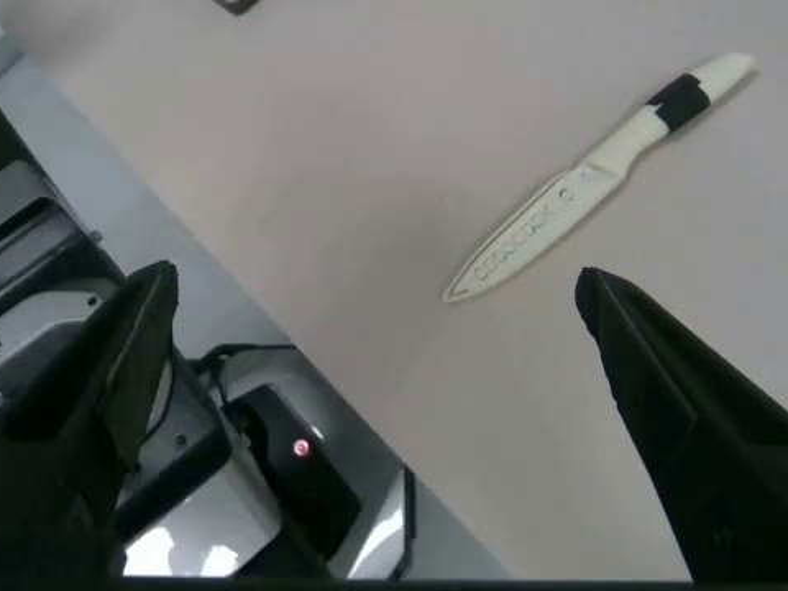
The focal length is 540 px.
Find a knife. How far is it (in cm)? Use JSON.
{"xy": [590, 178], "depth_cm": 30.3}
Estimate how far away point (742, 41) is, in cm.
30.9
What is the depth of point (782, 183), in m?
0.279
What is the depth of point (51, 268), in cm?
42.4
